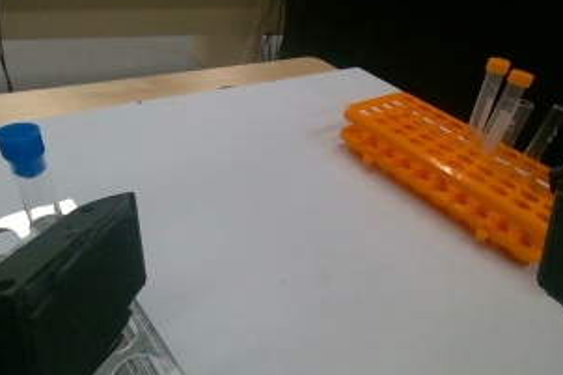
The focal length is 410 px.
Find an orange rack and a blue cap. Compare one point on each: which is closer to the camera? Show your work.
Orange rack: pixel (409, 138), depth ≈ 41.0 cm
Blue cap: pixel (19, 140), depth ≈ 15.9 cm
Depths: 15.9 < 41.0
Closer to the camera: blue cap
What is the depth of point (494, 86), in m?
0.414
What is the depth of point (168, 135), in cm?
41.3
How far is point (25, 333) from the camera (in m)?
0.056
